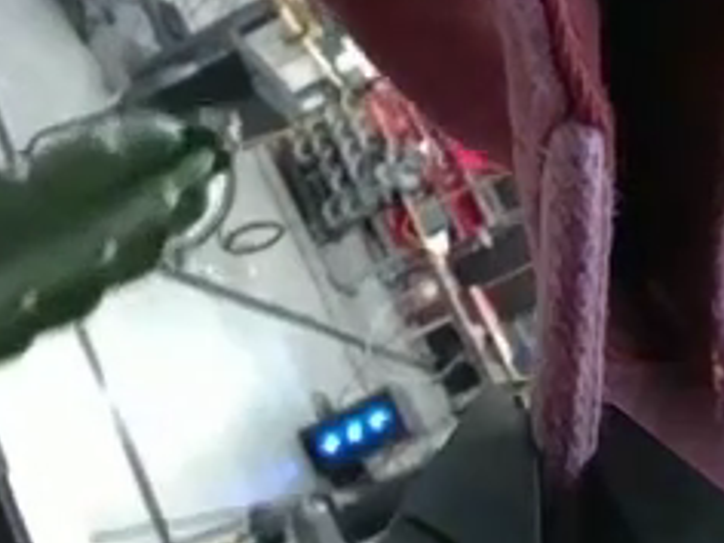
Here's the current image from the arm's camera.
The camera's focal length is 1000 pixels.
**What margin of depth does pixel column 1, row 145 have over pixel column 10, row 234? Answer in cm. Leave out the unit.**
302.5

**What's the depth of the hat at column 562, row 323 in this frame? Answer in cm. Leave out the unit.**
8.8

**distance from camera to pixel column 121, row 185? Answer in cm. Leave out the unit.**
39.2

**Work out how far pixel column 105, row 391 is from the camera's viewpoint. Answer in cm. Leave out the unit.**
325.4

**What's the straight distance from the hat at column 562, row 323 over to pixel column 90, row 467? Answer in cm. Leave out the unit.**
298.2

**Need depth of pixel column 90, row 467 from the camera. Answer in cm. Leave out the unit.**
291.3

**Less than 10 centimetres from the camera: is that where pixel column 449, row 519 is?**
yes

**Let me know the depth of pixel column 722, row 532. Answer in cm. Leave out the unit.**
7.2

